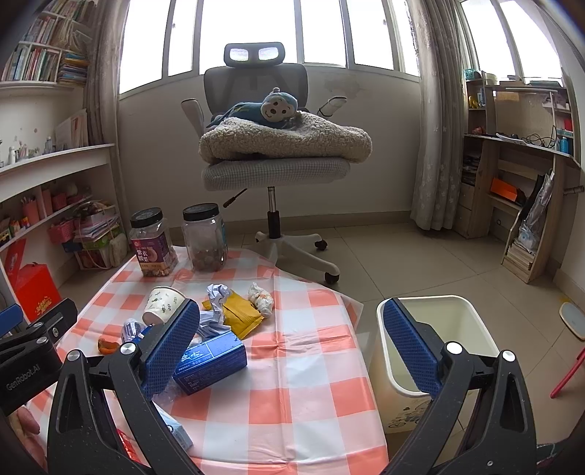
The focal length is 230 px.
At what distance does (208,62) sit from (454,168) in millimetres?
1701

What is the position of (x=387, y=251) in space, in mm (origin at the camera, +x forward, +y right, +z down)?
(1146, 515, 78)

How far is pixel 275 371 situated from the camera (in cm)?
28.8

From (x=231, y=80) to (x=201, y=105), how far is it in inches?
12.65

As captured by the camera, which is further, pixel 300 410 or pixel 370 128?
pixel 370 128

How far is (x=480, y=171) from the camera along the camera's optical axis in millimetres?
1049

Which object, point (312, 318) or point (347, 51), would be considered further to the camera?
point (347, 51)

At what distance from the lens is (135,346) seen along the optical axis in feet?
0.20

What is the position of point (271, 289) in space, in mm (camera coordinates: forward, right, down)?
(471, -44, 111)

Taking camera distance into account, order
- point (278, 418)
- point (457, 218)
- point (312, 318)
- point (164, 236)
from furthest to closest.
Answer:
point (457, 218) → point (164, 236) → point (312, 318) → point (278, 418)

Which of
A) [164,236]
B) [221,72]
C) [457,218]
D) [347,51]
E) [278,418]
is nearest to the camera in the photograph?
[278,418]

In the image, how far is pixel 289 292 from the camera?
1.511 feet

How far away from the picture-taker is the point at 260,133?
0.59m

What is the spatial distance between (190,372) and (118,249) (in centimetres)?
128.9

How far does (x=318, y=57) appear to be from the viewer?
111.6 centimetres

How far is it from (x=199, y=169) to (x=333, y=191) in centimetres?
85.7

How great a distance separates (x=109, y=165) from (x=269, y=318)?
4.754ft

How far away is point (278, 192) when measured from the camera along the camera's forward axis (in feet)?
4.57

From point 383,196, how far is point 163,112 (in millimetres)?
1565

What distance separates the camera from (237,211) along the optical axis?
1419 mm

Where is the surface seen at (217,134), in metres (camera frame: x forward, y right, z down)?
(0.573, -0.213, -0.295)

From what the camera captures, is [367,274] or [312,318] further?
[367,274]

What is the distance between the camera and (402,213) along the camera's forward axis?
150.8 cm
